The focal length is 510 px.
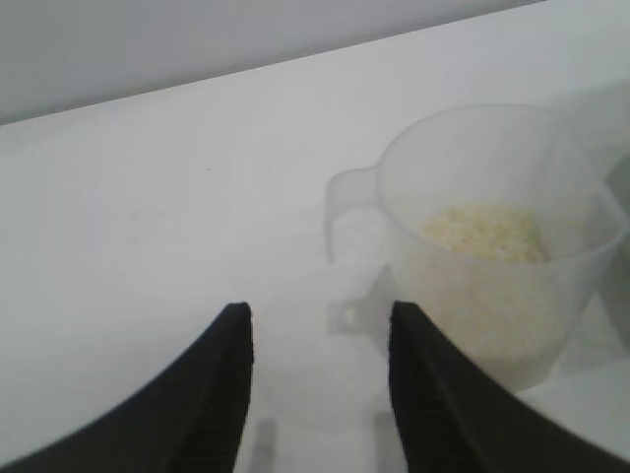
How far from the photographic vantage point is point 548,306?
0.469 ft

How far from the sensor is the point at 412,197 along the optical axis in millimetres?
184

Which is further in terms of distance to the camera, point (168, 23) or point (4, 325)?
point (168, 23)

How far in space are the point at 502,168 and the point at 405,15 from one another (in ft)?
0.84

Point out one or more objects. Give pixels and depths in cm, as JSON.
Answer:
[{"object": "rice", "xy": [482, 229], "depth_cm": 18.6}, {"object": "cup", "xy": [497, 246], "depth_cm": 18.1}]

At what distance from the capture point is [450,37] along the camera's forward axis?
0.38m

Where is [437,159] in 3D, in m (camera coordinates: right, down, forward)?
(0.040, -0.022, 0.178)

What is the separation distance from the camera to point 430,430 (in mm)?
87

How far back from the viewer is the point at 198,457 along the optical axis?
2.88 inches

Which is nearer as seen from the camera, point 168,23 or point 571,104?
point 571,104

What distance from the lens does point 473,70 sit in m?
0.34

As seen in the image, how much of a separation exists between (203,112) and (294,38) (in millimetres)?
100

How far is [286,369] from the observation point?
0.637 ft

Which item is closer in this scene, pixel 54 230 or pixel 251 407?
pixel 251 407

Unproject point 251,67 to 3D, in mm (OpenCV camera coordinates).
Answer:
(-56, -121, 398)

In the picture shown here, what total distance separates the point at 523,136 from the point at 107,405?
0.18 meters

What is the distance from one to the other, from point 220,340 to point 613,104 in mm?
278

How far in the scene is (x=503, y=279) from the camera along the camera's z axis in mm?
130
